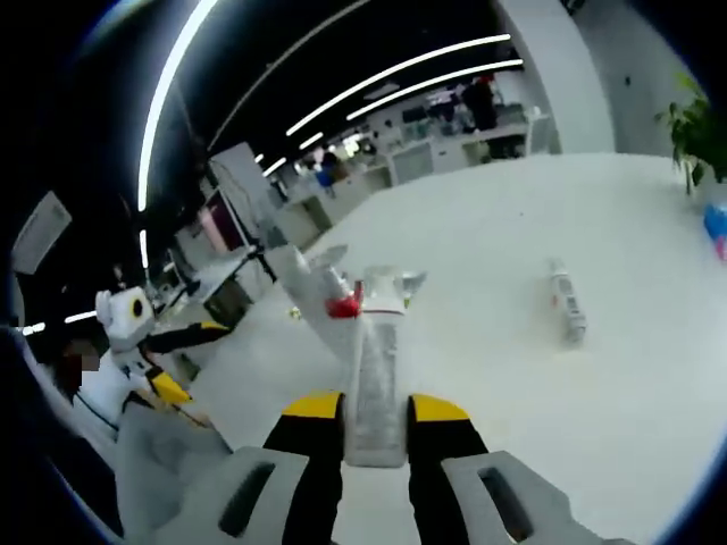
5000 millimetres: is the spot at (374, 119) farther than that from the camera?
no

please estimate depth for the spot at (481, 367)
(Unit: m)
roughly 0.233 metres

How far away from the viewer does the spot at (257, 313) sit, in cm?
roughly 61.6 centimetres

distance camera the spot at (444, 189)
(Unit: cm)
roughly 79.5 centimetres

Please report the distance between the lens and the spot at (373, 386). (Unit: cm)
roughly 9.8 centimetres

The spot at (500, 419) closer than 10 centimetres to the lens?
no

